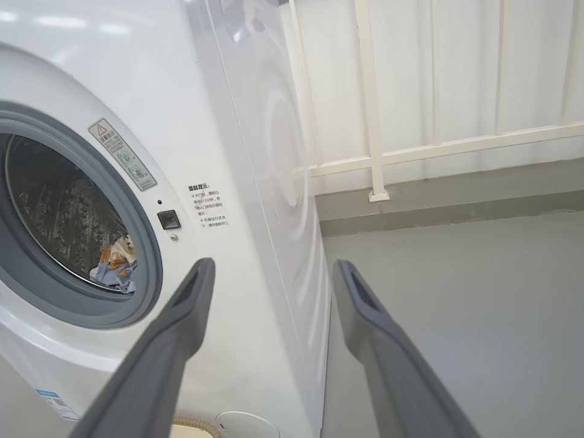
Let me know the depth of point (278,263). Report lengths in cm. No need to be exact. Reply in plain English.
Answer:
The camera sees point (278,263) at a depth of 37 centimeters.
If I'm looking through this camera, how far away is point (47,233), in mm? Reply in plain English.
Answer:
Along the camera's viewing axis, point (47,233) is 508 millimeters out.
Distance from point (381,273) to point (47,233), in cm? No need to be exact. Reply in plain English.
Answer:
Point (381,273) lies at a distance from point (47,233) of about 82 centimeters.
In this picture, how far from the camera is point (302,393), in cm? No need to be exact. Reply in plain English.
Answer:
The estimated depth of point (302,393) from the camera is 41 centimeters.
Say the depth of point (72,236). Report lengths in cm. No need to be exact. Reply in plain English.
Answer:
From the lens, point (72,236) is about 57 centimeters away.
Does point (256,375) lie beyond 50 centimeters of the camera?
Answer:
No.
